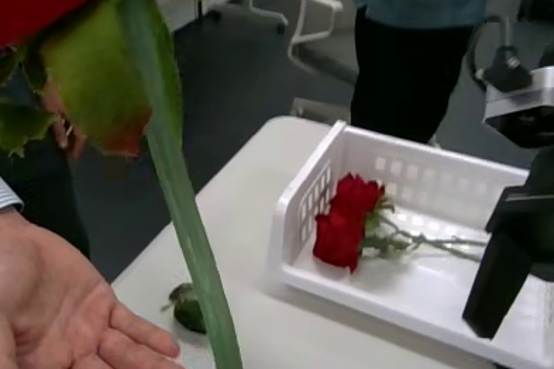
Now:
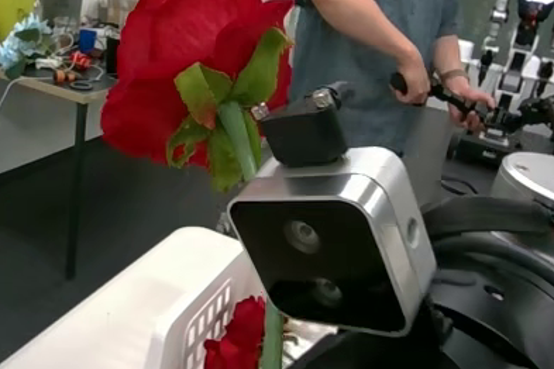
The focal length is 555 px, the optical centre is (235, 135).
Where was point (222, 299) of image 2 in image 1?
[324, 178]
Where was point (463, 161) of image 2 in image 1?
[537, 19]
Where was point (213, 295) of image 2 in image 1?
[318, 175]
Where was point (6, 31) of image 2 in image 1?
out of view
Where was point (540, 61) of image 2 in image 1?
out of view
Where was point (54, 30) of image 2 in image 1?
out of view
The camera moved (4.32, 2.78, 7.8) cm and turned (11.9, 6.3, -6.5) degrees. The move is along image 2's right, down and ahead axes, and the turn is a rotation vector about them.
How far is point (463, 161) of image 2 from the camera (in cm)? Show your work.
Same point in image 1: (537, 19)
Lens distortion: small
Without the rotation = (537, 19) rotated by (-11.9, -6.3, 6.5) degrees = (462, 168)
Disparity in y = 168 - 161 = 7 px, too small to triangulate
Depth by eye ~ 403.3 cm
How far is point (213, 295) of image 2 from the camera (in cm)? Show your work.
Same point in image 1: (318, 175)
Lens distortion: small
Without the rotation = (318, 175) rotated by (-11.9, -6.3, 6.5) degrees = (246, 299)
Disparity in x = 246 - 213 = 33 px
Pixels from centre = 246 - 235 = 11 px
Depth = (focal length * move right - pixels from centre * move ahead) / disparity = (555 * 4.32 - 11 * 7.8) / 33 = (2397.6 - 85.8) / 33 = 2311.8 / 33 = 70.1 cm
